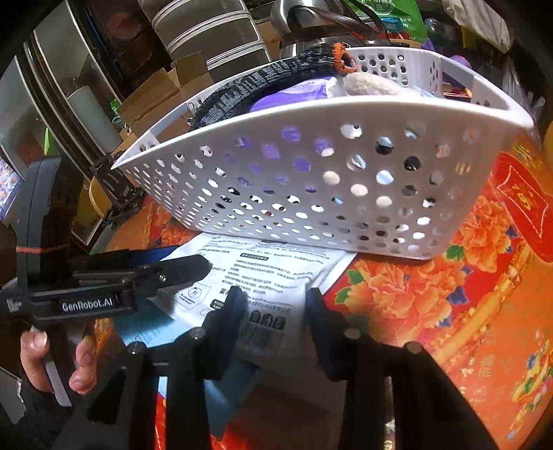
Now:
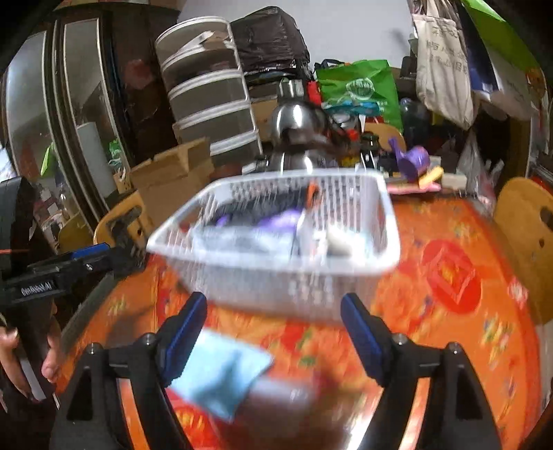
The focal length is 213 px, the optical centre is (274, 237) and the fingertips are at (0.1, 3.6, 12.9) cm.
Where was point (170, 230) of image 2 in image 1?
[151, 142]
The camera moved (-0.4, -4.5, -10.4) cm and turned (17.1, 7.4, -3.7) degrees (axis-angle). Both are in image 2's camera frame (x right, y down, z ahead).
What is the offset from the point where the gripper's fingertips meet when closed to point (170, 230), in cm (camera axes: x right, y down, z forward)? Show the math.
Same point in image 1: (151, 142)
Lens distortion: too large to triangulate
Depth ≈ 29.5 cm
Right of the camera ≈ -15.7 cm
Down from the camera ≈ -1.1 cm
Offset = (right, down, depth) − fingertips = (-15.7, -1.1, 29.5) − (0.1, 3.6, 12.9) = (-15.8, -4.7, 16.6) cm
Between the fingers? no
